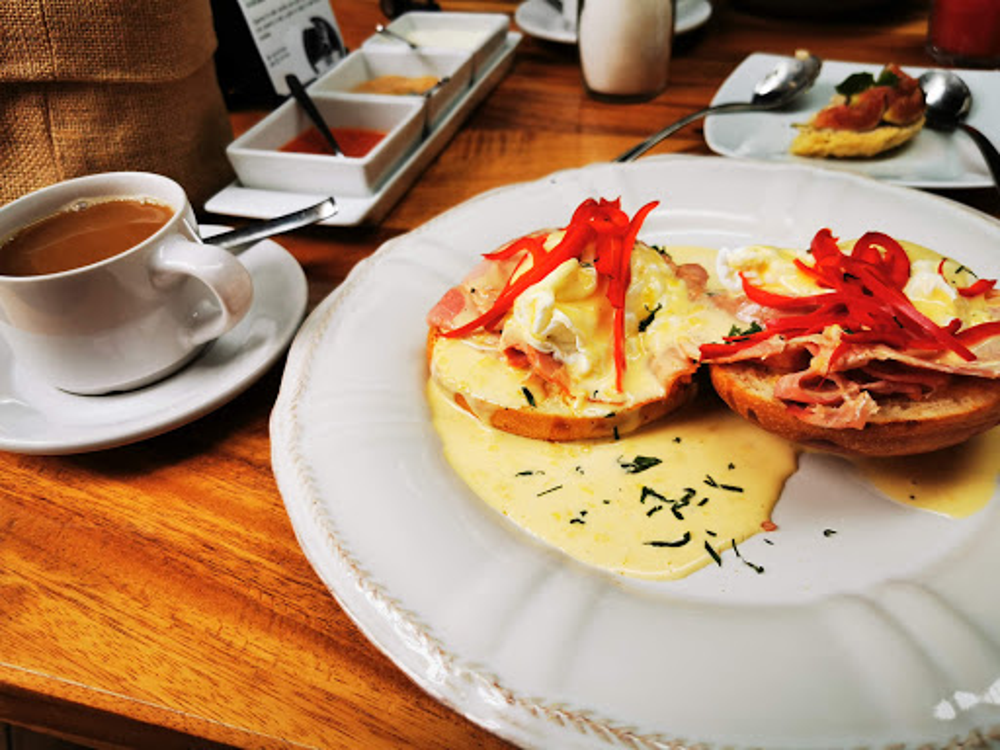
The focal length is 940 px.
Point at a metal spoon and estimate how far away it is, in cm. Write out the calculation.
Pixel: (762, 98)
Endpoints: (616, 159), (821, 65)
Apparent size = √((821 - 616)² + (159 - 65)²) = 226 px
Physical size ≈ 12.9 cm
Depth = focal length · physical size / apparent size = 940 · 12.9 / 226 = 53.7 cm
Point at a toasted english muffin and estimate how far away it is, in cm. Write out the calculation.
Pixel: (536, 397)
Endpoints: (430, 372), (672, 411)
Apparent size = √((672 - 430)² + (411 - 372)²) = 245 px
Physical size ≈ 9.4 cm
Depth = focal length · physical size / apparent size = 940 · 9.4 / 245 = 36.1 cm
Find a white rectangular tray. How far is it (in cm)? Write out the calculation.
Pixel: (393, 184)
Endpoints: (209, 211), (518, 43)
Apparent size = √((518 - 209)² + (211 - 43)²) = 352 px
Physical size ≈ 18.0 cm
Depth = focal length · physical size / apparent size = 940 · 18.0 / 352 = 48.1 cm
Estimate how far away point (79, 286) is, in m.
0.335
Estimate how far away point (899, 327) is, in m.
0.333
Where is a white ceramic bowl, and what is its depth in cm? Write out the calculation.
Pixel: (321, 166)
Endpoints: (233, 166), (422, 125)
Apparent size = √((422 - 233)² + (166 - 125)²) = 193 px
Physical size ≈ 10.0 cm
Depth = focal length · physical size / apparent size = 940 · 10.0 / 193 = 48.7 cm
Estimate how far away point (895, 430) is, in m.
0.329
